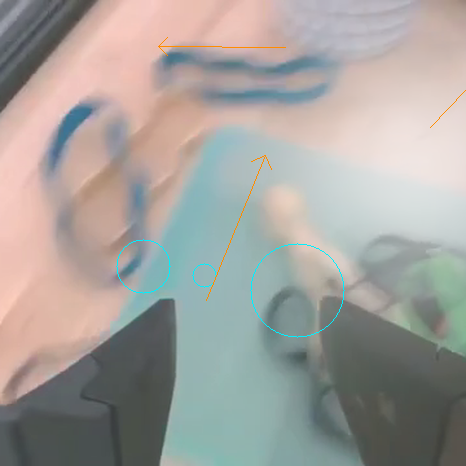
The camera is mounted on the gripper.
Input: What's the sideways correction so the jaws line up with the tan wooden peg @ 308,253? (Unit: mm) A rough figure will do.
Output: right 52
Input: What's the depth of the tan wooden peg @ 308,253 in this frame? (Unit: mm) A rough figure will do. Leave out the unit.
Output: 257
